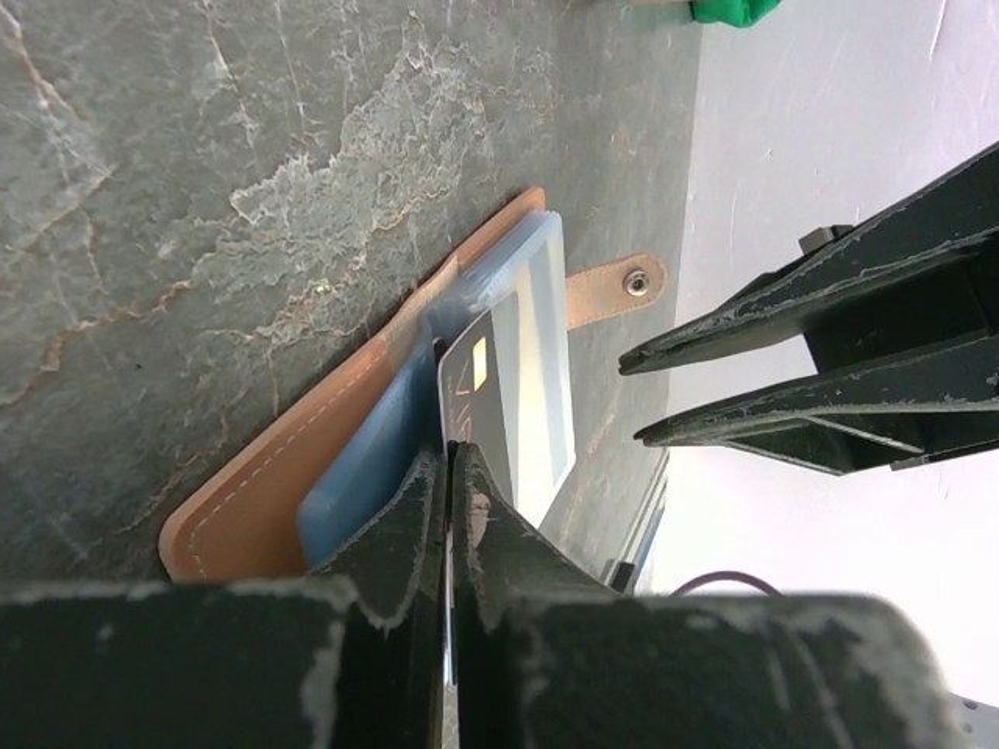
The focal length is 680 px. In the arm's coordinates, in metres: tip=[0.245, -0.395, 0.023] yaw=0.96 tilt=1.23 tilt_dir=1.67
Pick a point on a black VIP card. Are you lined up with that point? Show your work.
Black VIP card: at (469, 365)
Going straight down, the gripper lands at: (391, 451)
Error right in the picture ≈ 0.008 m
Error up in the picture ≈ 0.020 m
Picture right, in the arm's axes = (cos(yaw), sin(yaw)) = (cos(0.96), sin(0.96)) = (0.574, 0.819)
Picture up, in the arm's axes = (-sin(yaw), cos(yaw)) = (-0.819, 0.574)
Move = error right × picture right + error up × picture up = 0.008 × (0.574, 0.819) + 0.020 × (-0.819, 0.574) = (-0.012, 0.018) m
Goal = tip + move = (0.245, -0.395) + (-0.012, 0.018) = (0.233, -0.377) m
Length of the move = √((-0.012)² + 0.018²) = 0.022 m
Lined up (within 0.02 m)? 0.022 ≥ 0.02, so no
